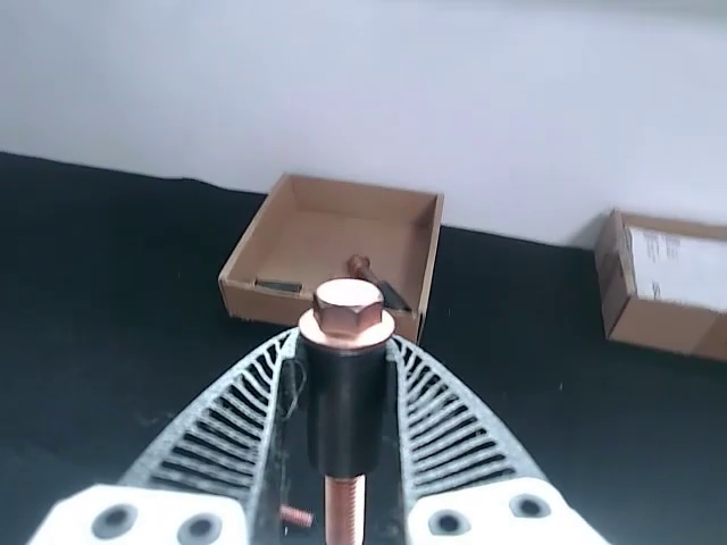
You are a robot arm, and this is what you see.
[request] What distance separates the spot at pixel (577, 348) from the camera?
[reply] About 41.8 centimetres.
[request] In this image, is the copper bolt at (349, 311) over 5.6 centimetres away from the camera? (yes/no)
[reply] Yes.
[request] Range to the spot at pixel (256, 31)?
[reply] About 46.2 centimetres.
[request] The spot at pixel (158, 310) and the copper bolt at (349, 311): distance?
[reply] About 38.6 centimetres.
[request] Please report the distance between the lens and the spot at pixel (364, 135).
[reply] About 49.3 centimetres.
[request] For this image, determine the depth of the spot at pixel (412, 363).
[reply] About 12.0 centimetres.
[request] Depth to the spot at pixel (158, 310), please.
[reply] About 46.1 centimetres.
